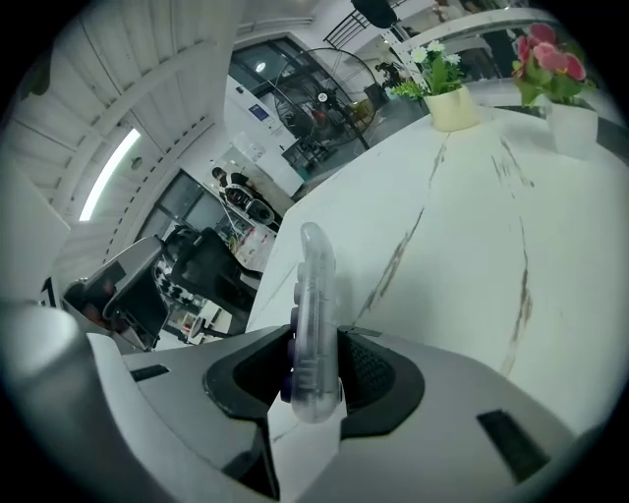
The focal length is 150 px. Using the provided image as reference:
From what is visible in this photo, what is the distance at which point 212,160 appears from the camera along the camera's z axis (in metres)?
2.15

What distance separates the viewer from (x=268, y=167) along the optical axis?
265.3 cm

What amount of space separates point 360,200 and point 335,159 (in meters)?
2.75

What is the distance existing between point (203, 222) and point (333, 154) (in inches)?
125.26

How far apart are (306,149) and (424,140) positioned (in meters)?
3.96

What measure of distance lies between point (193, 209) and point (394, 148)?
377.6cm

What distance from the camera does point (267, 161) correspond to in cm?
261.7

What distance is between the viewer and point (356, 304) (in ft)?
0.50

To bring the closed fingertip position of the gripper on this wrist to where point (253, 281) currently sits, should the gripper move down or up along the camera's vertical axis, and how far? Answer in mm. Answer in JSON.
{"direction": "down", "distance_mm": 146}

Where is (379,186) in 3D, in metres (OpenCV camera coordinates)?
(0.117, -0.124, 0.247)

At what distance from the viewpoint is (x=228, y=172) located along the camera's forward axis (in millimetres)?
2318

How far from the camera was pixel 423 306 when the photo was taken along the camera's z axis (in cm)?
10.6

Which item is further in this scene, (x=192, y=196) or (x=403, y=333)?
(x=192, y=196)

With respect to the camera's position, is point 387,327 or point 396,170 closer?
point 387,327

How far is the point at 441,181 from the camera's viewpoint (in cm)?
15.5

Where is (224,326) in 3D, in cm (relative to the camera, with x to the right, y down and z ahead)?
(-175.4, 140.6, 241.7)

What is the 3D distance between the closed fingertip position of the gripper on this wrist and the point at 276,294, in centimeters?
18.4

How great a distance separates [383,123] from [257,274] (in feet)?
10.32

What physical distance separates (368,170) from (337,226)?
179 millimetres

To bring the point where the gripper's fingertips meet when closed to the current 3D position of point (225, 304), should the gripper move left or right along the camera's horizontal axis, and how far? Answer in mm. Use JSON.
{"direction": "left", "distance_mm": 530}

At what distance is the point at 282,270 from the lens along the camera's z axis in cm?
31.7

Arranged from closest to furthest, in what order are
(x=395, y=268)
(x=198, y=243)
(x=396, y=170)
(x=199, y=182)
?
(x=395, y=268)
(x=396, y=170)
(x=198, y=243)
(x=199, y=182)

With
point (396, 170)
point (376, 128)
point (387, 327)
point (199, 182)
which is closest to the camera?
point (387, 327)

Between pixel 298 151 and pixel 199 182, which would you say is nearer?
pixel 199 182

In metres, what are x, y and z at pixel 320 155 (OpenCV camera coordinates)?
(0.128, -2.628, 3.566)

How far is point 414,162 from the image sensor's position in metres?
0.22

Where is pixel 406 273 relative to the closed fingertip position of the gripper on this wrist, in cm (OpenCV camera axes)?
(9.6, -3.3, 2.7)
